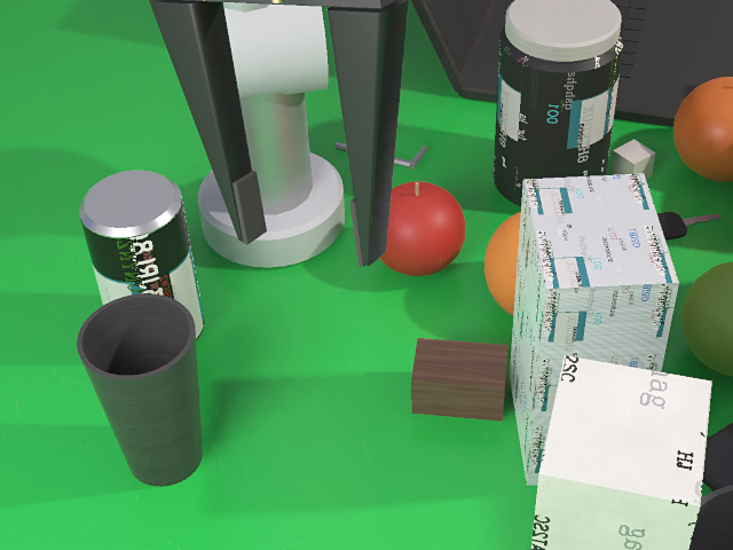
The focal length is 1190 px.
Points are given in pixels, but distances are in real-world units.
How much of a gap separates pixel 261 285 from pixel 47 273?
16.5cm

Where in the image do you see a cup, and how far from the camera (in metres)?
[152,399], 0.672 metres

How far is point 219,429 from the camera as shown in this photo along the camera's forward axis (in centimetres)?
77.2

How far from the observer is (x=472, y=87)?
1.021 metres

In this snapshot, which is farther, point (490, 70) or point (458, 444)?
point (490, 70)

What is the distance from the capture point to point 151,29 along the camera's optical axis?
3.719 feet

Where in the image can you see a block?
(458,379)

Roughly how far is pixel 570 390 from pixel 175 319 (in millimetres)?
270

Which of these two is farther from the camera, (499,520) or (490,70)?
(490,70)

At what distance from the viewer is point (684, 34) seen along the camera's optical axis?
106.8 centimetres

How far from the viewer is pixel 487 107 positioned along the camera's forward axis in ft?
3.348

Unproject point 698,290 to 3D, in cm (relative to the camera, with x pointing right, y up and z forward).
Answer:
(21.3, -1.0, 76.8)

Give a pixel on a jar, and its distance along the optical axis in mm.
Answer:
(556,91), 832 mm

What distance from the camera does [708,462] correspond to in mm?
730

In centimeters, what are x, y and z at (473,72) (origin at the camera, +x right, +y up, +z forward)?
(9.3, 17.6, 103.8)

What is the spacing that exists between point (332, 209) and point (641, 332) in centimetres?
30.6

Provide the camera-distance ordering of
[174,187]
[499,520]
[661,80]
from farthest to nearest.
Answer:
[661,80], [174,187], [499,520]

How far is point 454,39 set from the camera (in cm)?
102.0

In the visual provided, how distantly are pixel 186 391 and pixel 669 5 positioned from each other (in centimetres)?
65.1

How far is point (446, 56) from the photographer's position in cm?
100.5

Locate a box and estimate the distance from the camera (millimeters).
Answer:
(584, 290), 617 millimeters
